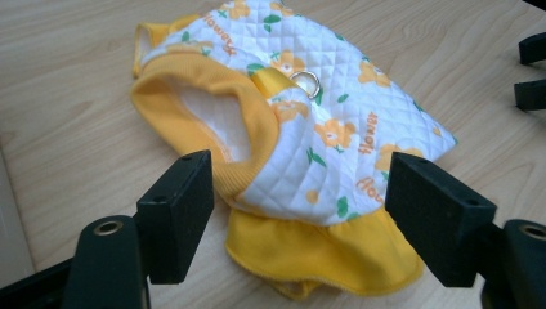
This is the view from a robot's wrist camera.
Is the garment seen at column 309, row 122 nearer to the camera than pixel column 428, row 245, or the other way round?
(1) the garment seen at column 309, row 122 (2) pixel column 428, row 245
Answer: 2
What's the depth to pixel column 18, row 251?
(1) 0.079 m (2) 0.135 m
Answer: 2
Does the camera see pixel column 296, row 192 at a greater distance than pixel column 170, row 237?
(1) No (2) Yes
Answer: 2
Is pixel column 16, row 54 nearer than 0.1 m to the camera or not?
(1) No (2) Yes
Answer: 1
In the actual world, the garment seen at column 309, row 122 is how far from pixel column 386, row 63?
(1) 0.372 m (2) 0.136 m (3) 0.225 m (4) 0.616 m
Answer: 2
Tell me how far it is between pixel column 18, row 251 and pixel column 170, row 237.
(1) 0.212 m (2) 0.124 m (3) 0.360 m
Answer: 2
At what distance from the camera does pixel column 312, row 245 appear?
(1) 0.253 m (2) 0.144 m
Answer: 2
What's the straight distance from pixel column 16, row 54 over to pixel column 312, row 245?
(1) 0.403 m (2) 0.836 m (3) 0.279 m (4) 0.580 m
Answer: 3
